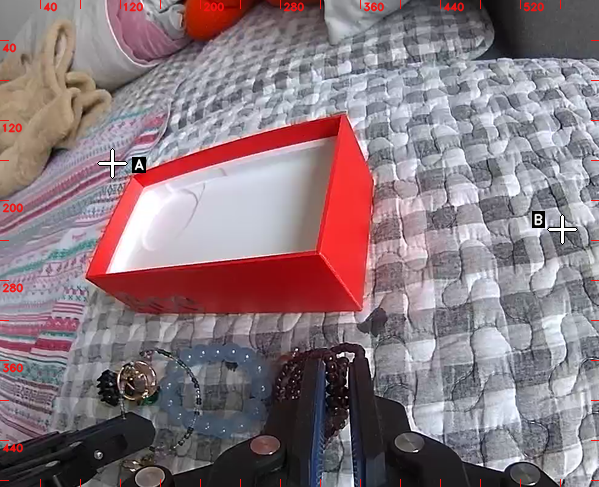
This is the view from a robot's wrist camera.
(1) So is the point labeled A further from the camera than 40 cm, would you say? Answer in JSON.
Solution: {"result": true}
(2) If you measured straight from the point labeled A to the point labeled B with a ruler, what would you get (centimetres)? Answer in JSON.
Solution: {"result_cm": 64.0}
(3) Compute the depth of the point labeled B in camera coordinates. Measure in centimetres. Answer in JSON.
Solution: {"result_cm": 16.5}
